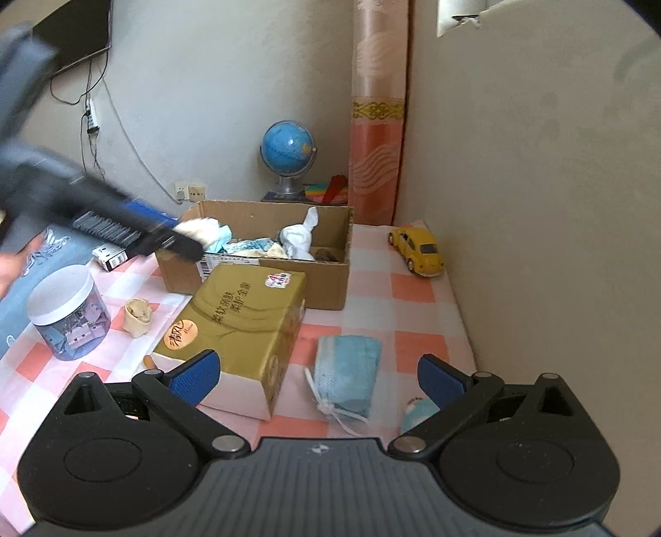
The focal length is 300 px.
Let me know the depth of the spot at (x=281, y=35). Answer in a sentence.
Its depth is about 92.6cm.
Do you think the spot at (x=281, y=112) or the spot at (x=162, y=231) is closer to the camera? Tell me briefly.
The spot at (x=162, y=231), I think.
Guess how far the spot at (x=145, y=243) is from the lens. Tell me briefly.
Approximately 14.0cm.
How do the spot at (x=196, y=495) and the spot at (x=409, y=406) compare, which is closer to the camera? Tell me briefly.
the spot at (x=196, y=495)
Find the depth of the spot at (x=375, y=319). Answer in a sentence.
The spot at (x=375, y=319) sits about 33.2cm away.
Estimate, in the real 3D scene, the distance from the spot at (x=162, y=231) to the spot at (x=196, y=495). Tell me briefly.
About 13.9cm apart.
